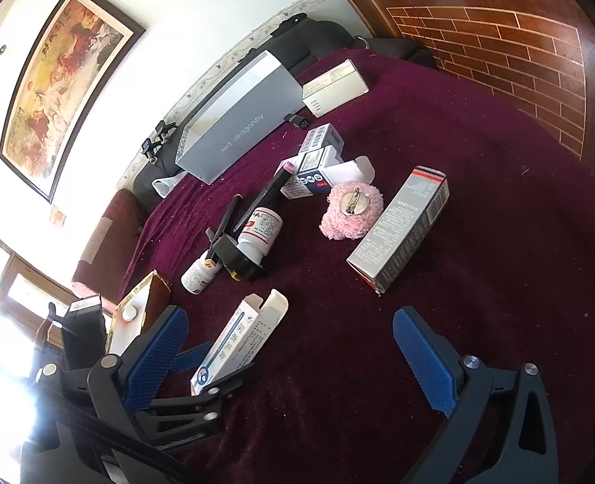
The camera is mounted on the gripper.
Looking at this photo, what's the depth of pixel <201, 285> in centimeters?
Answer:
30.8 cm
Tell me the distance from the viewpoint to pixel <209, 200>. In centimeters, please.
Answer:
47.8 cm
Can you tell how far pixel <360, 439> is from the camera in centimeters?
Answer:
11.9 cm
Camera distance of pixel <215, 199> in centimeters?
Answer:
46.1 cm
